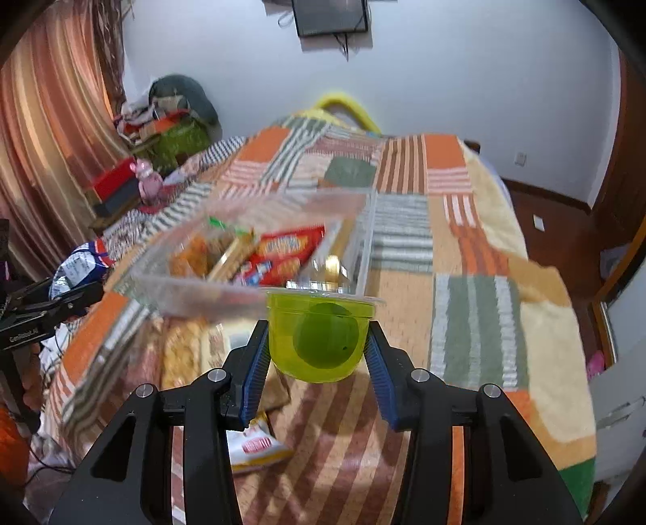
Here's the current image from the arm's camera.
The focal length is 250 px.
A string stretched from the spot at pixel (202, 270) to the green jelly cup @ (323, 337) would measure 20.6 cm.
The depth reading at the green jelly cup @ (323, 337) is 9.7 cm.
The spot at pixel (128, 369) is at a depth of 22.0 cm.
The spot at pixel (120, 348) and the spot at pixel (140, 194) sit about 102.6 cm from each other.
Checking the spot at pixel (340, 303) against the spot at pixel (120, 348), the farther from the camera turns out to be the spot at pixel (120, 348).
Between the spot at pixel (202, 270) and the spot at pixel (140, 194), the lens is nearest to the spot at pixel (202, 270).
